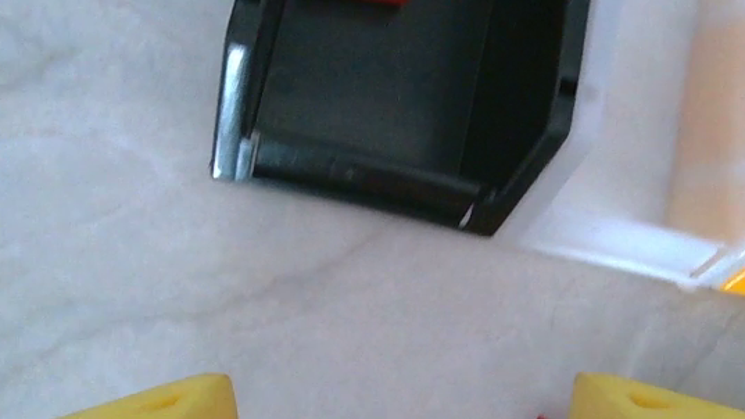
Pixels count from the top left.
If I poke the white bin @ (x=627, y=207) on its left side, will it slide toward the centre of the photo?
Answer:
no
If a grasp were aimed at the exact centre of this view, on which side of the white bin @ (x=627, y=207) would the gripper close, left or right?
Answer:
left
